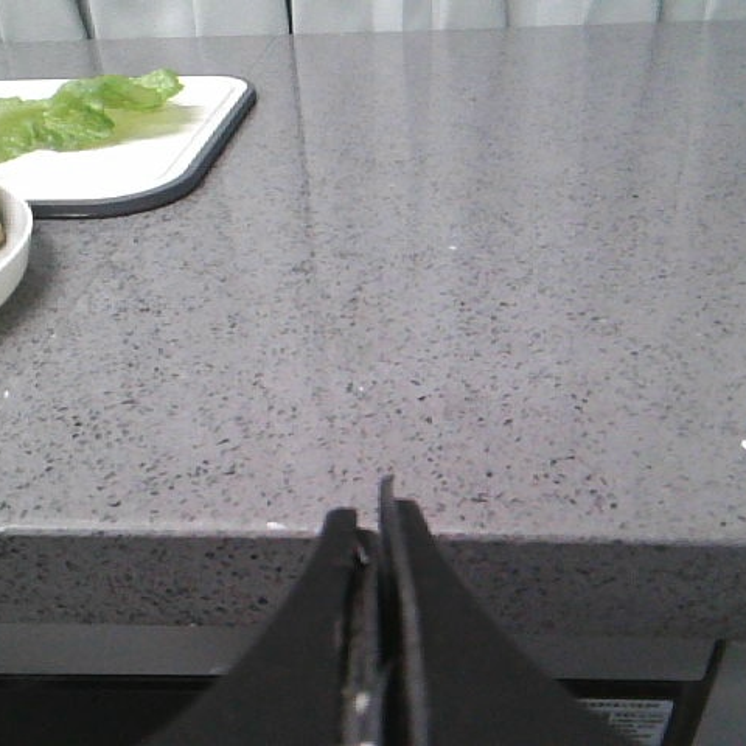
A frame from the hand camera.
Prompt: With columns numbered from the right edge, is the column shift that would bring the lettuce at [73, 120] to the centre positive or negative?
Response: Negative.

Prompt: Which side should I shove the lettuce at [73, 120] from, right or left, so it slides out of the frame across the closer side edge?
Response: Right.

